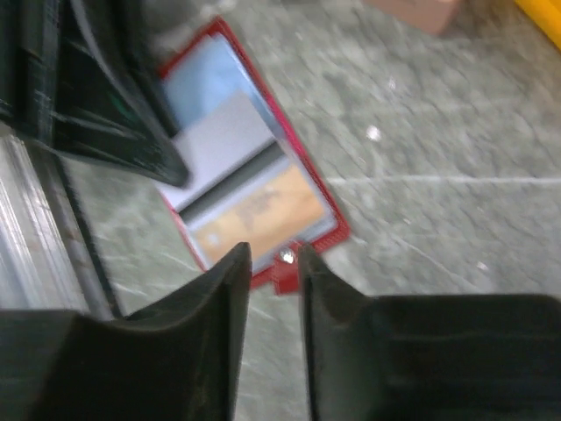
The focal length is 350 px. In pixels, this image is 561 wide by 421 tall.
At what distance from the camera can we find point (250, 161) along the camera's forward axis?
8.42 inches

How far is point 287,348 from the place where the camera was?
9.16 inches

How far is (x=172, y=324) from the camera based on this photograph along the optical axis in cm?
6.3

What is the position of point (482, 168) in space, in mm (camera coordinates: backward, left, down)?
(-190, -108, -22)

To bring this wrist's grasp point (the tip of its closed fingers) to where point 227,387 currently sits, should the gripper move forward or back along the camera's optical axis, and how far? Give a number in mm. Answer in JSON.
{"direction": "back", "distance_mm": 56}

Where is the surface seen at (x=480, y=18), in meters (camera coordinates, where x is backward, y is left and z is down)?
(-0.183, -0.104, -0.101)

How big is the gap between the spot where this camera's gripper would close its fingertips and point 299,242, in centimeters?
6.4

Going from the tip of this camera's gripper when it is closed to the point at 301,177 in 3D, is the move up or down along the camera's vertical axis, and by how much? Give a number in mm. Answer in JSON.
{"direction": "up", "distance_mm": 35}

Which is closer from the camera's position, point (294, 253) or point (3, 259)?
point (294, 253)

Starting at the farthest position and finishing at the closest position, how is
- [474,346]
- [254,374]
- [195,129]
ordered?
[254,374] → [195,129] → [474,346]

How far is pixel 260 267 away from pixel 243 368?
79 mm

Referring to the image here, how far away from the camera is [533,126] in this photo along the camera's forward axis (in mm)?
181

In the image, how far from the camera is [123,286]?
26.6 cm

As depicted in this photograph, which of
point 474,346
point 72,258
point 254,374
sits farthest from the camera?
point 72,258

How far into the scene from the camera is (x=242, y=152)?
0.705ft

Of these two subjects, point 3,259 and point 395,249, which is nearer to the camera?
point 395,249

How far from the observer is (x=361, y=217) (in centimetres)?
21.1

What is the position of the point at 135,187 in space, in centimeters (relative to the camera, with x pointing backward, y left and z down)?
(-25.4, 11.2, -1.5)

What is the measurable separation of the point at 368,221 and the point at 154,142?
136 mm

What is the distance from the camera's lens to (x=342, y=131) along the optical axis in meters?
0.209

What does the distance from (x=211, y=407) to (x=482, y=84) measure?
199 mm

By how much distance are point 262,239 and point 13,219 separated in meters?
0.229

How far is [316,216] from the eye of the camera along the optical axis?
0.206 metres

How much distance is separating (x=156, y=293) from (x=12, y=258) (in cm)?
14.4

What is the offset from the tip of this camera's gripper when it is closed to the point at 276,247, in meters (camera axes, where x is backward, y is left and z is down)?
(-0.066, 0.003, 0.008)

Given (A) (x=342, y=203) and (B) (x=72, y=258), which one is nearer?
(A) (x=342, y=203)
